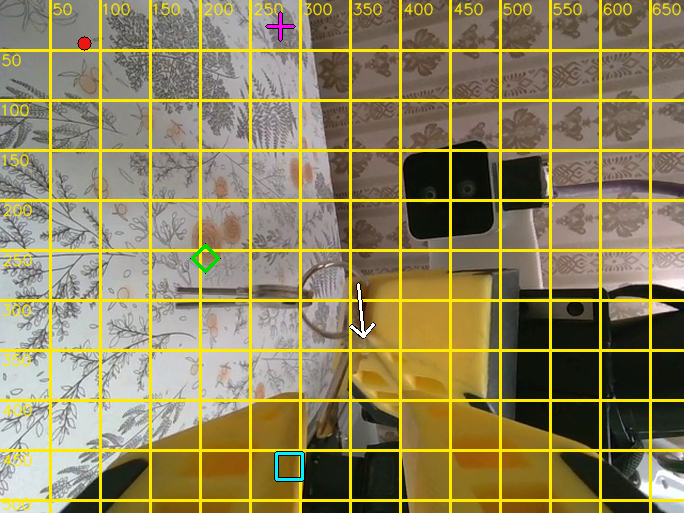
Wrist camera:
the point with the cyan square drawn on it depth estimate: 2.8 inches
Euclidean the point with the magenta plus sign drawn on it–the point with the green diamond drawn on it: 13.5 inches
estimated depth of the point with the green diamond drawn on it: 13.6 inches
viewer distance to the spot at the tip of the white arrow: 4.3 inches
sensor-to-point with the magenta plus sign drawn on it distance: 20.5 inches
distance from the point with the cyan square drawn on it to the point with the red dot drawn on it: 11.2 inches
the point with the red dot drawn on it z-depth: 9.8 inches
